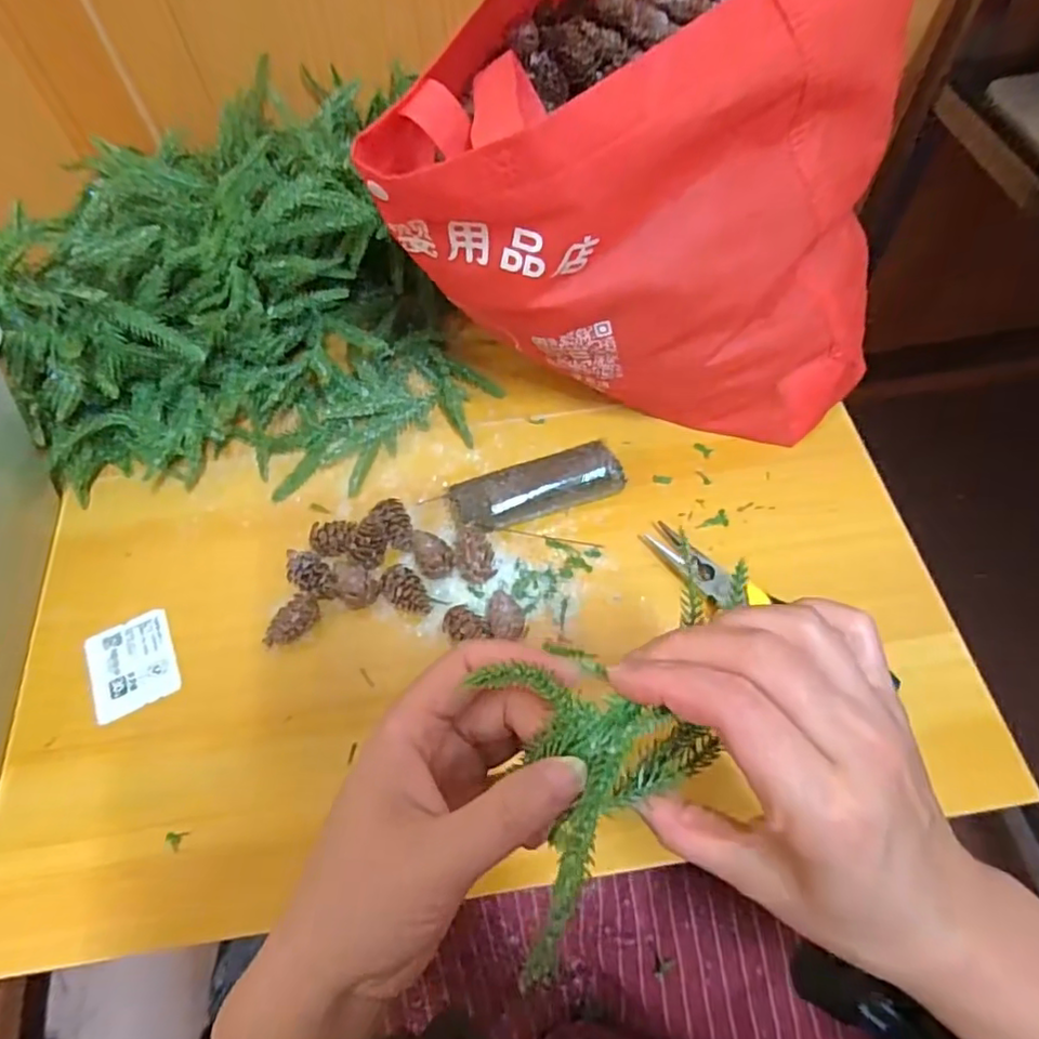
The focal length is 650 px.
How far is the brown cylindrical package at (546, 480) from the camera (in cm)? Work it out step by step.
Edges: (452, 514), (619, 462)
True size ≈ 11.6 cm
Apparent size = sqrt((619 - 452)^2 + (514 - 462)^2) = 175 px
Depth = focal length * true size / apparent size = 650 * 11.6 / 175 = 43.1 cm
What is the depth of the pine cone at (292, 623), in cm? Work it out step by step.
Edges: (265, 644), (317, 599)
True size ≈ 4.2 cm
Apparent size = sqrt((317 - 265)^2 + (644 - 599)^2) = 69 px
Depth = focal length * true size / apparent size = 650 * 4.2 / 69 = 39.6 cm
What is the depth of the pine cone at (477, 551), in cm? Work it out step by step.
Edges: (474, 526), (474, 584)
True size ≈ 3.5 cm
Apparent size = 584 - 526 = 58 px
Depth = focal length * true size / apparent size = 650 * 3.5 / 58 = 39.2 cm
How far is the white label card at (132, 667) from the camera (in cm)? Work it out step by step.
Edges: (90, 686), (175, 648)
True size ≈ 5.6 cm
Apparent size = sqrt((175 - 90)^2 + (686 - 648)^2) = 93 px
Depth = focal length * true size / apparent size = 650 * 5.6 / 93 = 39.1 cm
